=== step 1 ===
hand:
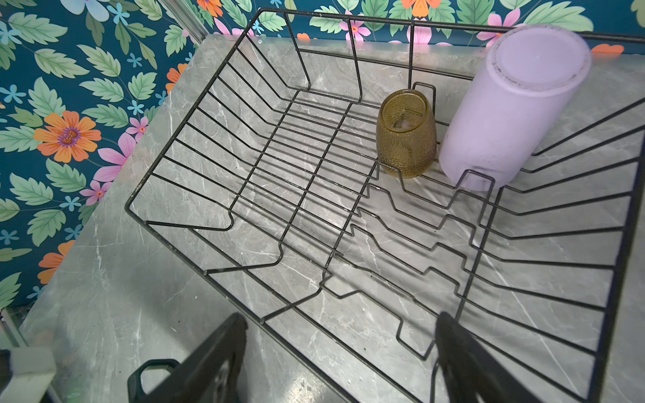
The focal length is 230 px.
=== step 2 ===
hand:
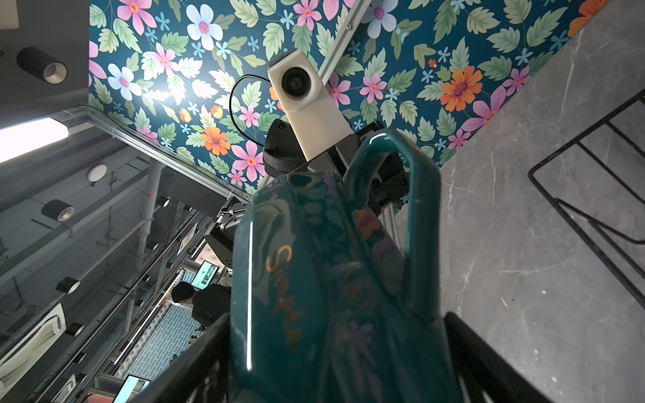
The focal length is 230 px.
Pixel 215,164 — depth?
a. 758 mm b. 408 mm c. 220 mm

a.

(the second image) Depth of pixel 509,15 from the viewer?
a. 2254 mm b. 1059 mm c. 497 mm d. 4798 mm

c.

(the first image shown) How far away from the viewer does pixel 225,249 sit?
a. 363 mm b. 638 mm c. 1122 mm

a.

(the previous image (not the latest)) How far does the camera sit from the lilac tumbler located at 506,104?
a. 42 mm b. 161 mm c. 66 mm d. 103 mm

b.

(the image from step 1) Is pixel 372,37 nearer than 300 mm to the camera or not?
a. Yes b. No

b.

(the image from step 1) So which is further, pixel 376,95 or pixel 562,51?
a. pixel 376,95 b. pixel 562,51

a.

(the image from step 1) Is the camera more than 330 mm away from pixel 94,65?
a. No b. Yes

b.

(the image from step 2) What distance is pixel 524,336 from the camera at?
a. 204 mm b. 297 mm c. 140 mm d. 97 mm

b.

